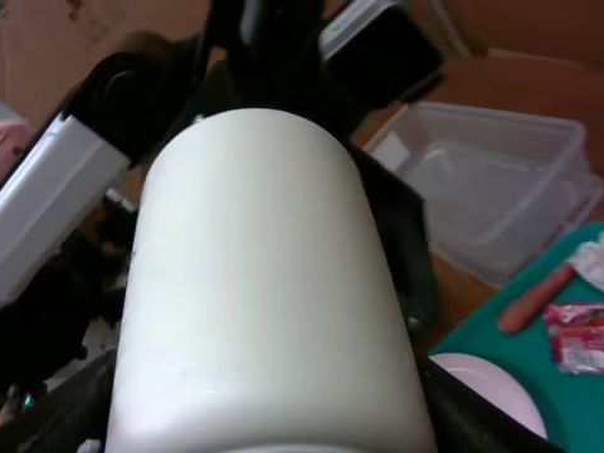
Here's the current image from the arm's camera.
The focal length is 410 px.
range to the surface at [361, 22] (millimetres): 181
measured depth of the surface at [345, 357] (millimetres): 67
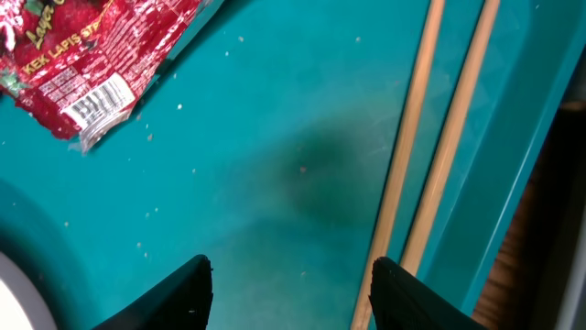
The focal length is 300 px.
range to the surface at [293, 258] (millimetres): 140
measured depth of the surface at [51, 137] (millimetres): 156
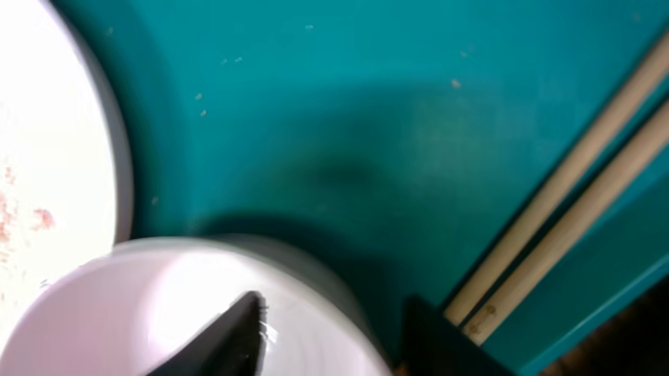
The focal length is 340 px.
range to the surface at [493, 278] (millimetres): 117
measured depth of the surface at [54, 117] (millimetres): 127
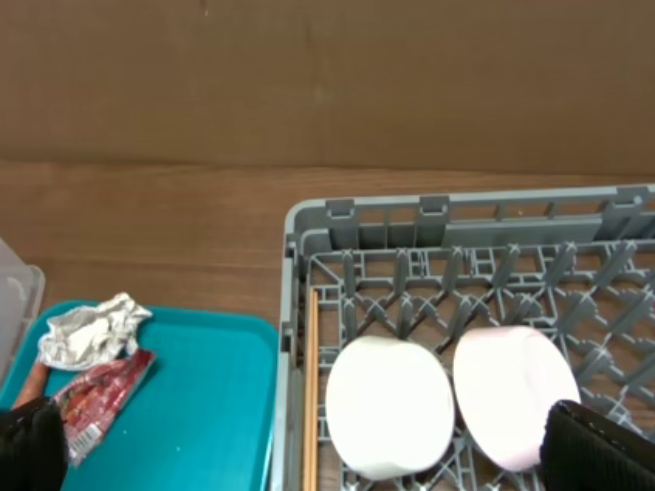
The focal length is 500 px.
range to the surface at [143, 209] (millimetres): 670
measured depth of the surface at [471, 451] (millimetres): 462
